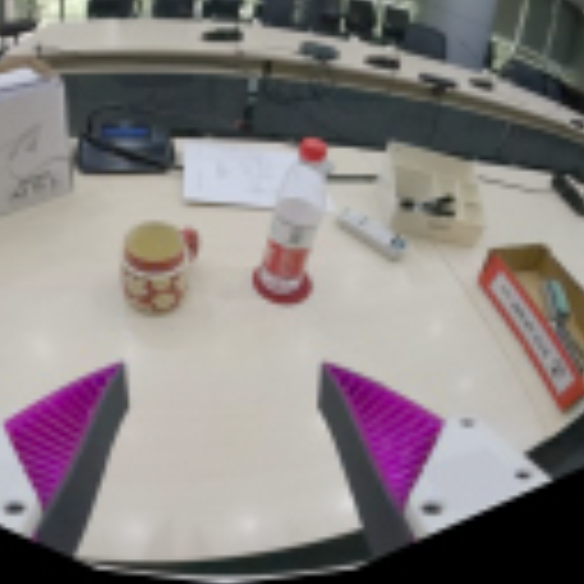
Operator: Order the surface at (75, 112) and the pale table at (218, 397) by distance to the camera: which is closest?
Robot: pale table at (218, 397)
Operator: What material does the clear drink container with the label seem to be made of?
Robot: Clear plastic
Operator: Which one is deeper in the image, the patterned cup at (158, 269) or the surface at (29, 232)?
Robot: surface at (29, 232)
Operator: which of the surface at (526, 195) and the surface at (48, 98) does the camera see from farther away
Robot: surface at (526, 195)
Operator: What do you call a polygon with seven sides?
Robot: A heptagon
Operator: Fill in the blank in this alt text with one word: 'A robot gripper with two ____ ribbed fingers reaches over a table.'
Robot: Magenta
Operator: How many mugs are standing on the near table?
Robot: Just one
